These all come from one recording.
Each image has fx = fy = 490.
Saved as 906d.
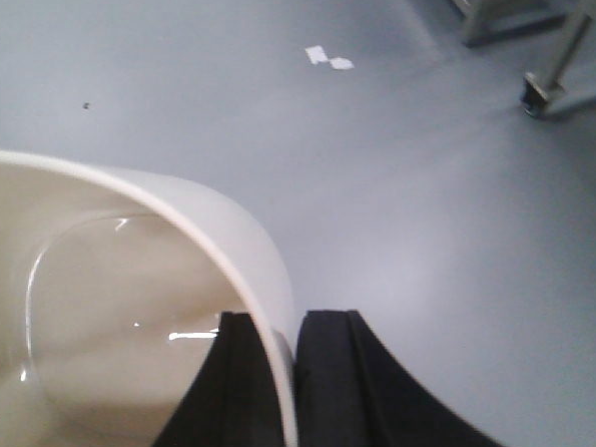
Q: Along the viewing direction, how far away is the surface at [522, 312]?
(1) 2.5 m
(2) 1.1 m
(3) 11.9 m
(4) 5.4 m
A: (2)
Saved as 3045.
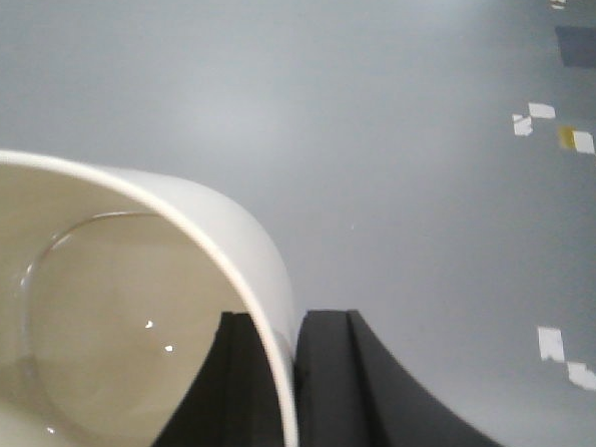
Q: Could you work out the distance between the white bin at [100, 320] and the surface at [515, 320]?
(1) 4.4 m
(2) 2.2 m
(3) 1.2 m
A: (3)
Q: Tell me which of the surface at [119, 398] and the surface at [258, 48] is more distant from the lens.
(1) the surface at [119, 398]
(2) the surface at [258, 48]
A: (2)
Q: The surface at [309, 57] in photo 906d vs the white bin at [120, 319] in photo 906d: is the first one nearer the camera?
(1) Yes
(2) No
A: (2)
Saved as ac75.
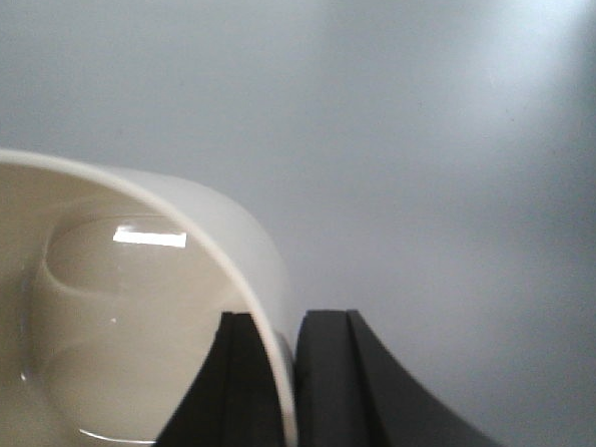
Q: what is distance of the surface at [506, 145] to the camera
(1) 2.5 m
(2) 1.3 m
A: (2)
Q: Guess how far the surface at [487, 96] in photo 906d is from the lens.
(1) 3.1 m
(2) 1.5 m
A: (2)
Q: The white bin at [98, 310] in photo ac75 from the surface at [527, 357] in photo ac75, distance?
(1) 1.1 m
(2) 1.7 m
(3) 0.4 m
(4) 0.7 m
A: (1)
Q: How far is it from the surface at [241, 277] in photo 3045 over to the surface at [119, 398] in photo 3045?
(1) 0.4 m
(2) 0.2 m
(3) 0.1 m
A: (3)
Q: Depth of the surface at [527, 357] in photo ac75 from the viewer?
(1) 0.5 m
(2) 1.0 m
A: (2)
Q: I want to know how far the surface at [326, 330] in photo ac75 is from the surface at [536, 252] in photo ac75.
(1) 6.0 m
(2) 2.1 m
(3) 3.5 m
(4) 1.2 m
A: (4)
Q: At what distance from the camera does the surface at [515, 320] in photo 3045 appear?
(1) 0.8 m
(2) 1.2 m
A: (2)
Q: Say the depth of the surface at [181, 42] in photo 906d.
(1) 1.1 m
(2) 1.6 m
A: (2)
